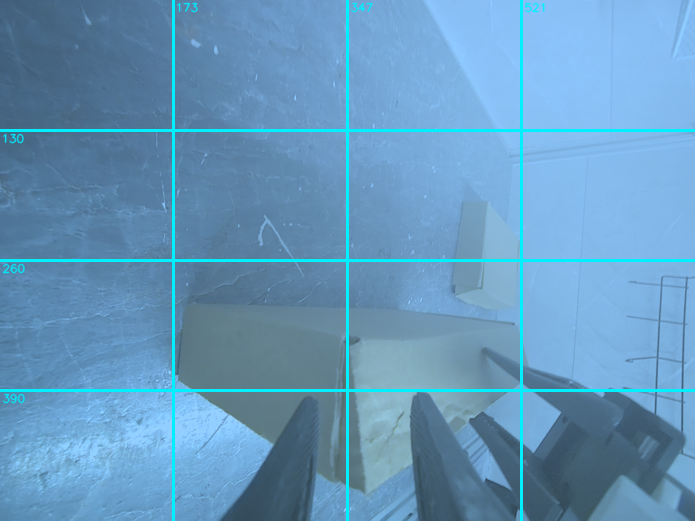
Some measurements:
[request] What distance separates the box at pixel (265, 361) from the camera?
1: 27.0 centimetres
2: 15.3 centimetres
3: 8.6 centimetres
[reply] 2
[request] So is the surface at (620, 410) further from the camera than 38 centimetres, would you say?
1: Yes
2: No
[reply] 2
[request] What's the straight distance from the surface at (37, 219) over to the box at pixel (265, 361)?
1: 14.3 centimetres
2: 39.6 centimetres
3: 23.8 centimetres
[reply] 1
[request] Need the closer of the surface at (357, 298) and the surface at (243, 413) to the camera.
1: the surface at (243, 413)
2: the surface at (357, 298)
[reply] 1
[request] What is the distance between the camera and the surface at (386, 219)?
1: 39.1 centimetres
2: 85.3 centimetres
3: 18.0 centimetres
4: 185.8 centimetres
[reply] 1
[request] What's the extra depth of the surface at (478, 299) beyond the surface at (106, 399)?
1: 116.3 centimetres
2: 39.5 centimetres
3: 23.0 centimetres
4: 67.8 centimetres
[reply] 2
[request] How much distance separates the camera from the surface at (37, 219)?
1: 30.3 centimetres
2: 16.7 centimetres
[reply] 2
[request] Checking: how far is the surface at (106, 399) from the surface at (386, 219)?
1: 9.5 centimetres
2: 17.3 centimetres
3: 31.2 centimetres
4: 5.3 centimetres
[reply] 3
